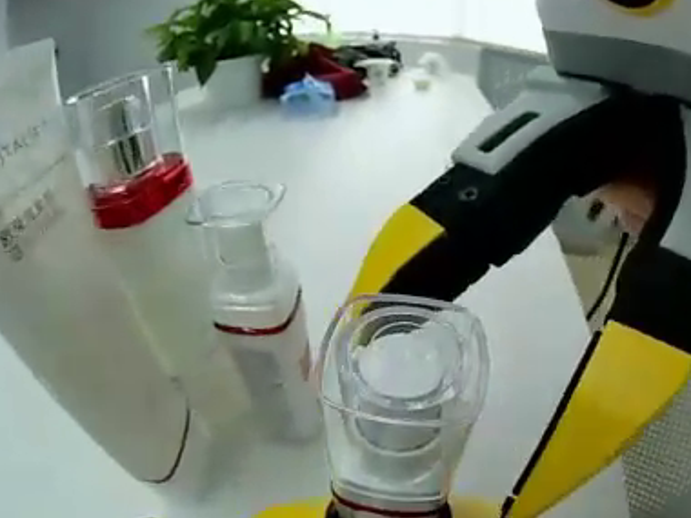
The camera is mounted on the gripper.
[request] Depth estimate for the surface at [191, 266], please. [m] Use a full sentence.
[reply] The depth of the surface at [191, 266] is 0.134 m.
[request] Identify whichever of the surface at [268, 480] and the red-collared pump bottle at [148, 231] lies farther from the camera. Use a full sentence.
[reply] Of the surface at [268, 480] and the red-collared pump bottle at [148, 231], the one sitting further away is the surface at [268, 480].
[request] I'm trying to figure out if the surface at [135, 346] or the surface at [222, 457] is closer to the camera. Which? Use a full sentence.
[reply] Of the surface at [222, 457] and the surface at [135, 346], the one nearer the lens is the surface at [135, 346].
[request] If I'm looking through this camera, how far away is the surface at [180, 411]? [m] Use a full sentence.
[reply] The depth at the surface at [180, 411] is 0.135 m.
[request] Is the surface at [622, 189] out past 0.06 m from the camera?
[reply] yes
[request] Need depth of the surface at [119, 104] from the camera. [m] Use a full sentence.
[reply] The camera is separated from the surface at [119, 104] by 0.103 m.
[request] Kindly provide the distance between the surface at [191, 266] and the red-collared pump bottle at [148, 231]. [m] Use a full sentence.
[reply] The estimated distance from the red-collared pump bottle at [148, 231] to the surface at [191, 266] is 0.024 m.
